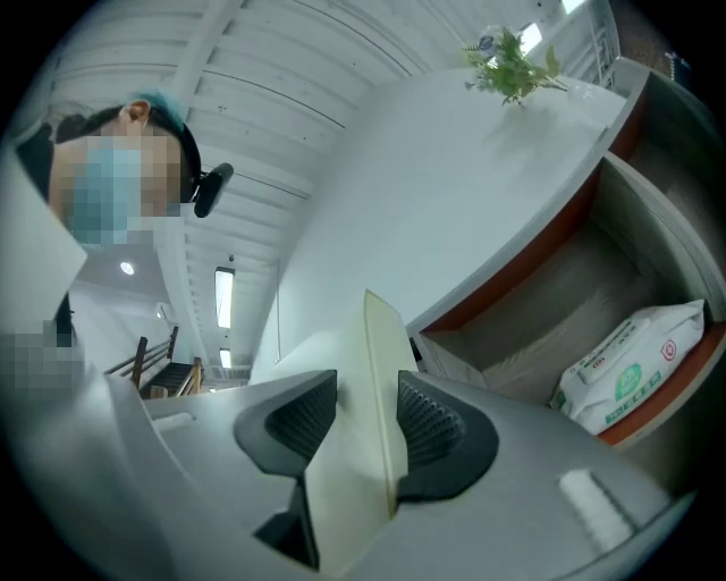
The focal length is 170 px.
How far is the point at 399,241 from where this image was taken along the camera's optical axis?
0.457 m

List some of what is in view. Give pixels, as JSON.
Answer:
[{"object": "green plant", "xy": [509, 62]}]

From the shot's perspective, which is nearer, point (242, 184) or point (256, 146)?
point (256, 146)

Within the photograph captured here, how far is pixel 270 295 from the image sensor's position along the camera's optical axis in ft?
6.629

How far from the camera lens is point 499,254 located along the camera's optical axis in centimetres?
15.1

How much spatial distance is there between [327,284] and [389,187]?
1.560ft

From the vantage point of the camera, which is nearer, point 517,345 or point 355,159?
point 517,345

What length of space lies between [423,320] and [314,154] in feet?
5.387

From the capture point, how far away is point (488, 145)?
0.890 ft

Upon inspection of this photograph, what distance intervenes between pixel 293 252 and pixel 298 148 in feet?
2.967

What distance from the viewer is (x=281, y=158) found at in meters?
1.159

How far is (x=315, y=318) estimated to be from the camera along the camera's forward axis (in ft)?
2.658

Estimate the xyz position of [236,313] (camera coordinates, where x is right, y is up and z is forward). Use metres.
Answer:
(-2.155, -0.435, 2.440)

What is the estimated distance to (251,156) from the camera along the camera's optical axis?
943mm

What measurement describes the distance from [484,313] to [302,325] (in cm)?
92.0

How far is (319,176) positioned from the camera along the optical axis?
4.235 ft

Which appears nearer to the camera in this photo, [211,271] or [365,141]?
[365,141]

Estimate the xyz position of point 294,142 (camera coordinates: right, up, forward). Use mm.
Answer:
(-585, 1189, 1091)
